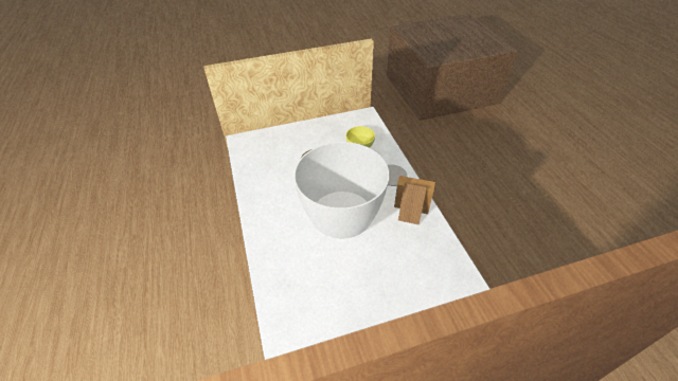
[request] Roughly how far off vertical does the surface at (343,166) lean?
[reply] About 12°.
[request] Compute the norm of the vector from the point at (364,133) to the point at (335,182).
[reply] About 26.6 cm.
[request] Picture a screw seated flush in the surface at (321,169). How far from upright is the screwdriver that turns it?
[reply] About 79°.
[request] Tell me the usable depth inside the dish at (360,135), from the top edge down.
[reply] About 3.2 cm.
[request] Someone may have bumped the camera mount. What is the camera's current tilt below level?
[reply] About 47°.
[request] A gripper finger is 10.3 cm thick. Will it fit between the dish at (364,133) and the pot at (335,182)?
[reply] Yes.
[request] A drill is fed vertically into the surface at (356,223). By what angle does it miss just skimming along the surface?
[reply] About 12°.
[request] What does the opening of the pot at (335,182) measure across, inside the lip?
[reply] About 22.9 cm.
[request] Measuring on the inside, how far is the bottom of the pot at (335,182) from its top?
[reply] About 15.8 cm.
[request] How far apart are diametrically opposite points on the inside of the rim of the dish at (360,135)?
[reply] About 9.0 cm.
